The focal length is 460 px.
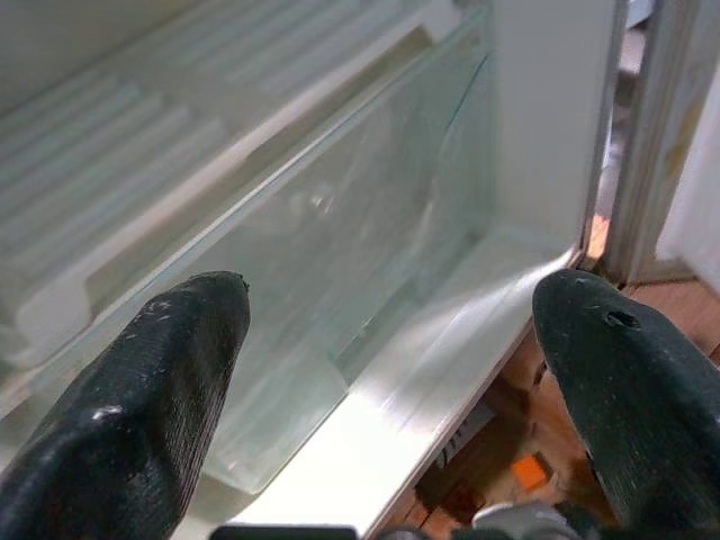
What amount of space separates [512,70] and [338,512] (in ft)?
1.14

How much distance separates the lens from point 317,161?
0.843 feet

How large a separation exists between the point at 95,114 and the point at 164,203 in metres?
0.10

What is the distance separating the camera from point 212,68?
0.25 metres

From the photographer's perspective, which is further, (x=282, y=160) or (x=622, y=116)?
(x=622, y=116)

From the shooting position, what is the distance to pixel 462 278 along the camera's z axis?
425 millimetres

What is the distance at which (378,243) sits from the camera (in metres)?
0.35

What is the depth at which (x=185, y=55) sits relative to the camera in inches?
10.66

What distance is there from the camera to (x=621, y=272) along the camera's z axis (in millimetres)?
434

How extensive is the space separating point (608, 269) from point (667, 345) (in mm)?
420

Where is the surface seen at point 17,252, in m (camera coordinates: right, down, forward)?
(-0.149, -0.008, 0.196)

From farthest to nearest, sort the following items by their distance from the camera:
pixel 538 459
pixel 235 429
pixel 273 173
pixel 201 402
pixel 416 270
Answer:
pixel 538 459 > pixel 416 270 > pixel 235 429 > pixel 273 173 > pixel 201 402

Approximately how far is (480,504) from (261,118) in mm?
483

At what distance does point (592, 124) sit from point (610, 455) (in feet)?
1.05

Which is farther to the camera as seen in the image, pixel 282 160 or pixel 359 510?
pixel 359 510

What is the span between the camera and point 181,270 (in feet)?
0.73

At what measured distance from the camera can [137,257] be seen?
0.21 meters

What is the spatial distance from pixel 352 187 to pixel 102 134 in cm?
14.2

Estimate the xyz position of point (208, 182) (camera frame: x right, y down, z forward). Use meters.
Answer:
(-0.072, -0.041, 0.212)

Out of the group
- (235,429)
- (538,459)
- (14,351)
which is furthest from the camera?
(538,459)

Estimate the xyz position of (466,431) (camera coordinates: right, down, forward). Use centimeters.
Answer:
(12.4, 19.7, 56.3)

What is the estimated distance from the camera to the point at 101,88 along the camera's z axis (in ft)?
0.90

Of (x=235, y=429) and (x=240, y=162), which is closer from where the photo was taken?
(x=240, y=162)
